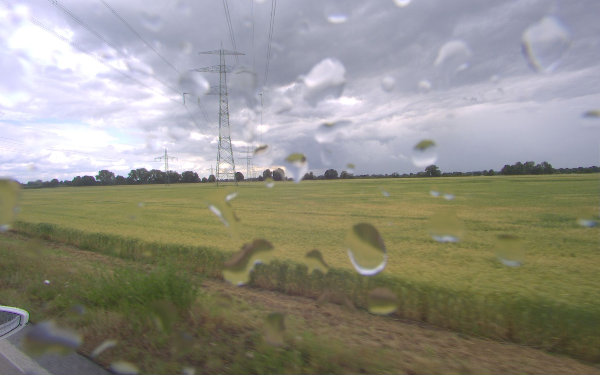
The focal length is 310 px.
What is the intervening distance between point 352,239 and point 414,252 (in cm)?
274

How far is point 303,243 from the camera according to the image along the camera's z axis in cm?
1010

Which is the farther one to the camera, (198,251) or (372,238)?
(372,238)

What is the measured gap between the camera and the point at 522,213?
18777 mm

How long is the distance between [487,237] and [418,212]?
9.20 metres

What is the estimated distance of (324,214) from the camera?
67.8 ft

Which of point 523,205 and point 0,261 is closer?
point 0,261

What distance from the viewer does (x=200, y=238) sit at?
11239 mm

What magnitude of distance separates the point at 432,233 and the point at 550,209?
570 inches

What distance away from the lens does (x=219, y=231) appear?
12.8 meters

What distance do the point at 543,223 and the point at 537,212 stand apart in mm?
5018

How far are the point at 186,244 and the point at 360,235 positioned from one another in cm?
622

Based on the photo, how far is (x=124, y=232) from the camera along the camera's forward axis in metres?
12.3

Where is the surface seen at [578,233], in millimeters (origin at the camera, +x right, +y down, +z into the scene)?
(10852, 1512, 11979)

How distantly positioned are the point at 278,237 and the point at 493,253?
6.81 m

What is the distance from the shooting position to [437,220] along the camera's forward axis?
16208 millimetres

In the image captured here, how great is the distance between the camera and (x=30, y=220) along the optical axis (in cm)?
1672

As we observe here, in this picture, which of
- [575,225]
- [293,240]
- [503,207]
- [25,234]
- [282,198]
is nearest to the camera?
[293,240]

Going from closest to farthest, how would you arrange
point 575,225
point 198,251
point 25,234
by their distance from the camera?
point 198,251, point 575,225, point 25,234

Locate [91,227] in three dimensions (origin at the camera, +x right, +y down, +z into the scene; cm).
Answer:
(-950, 151, 1393)

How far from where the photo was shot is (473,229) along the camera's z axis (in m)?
13.6

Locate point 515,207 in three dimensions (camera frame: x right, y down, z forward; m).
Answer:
(15.82, 1.05, 22.62)

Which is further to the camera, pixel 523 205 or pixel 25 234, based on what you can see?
pixel 523 205
